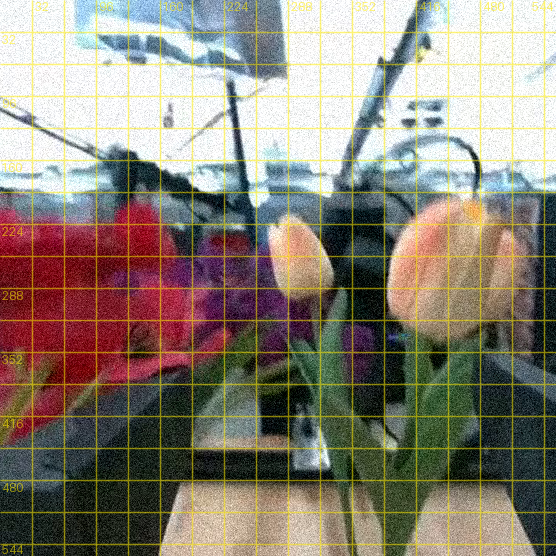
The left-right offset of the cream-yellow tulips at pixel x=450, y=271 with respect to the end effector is 3.9 cm to the right.
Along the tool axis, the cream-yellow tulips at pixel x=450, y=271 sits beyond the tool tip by 5.1 cm.
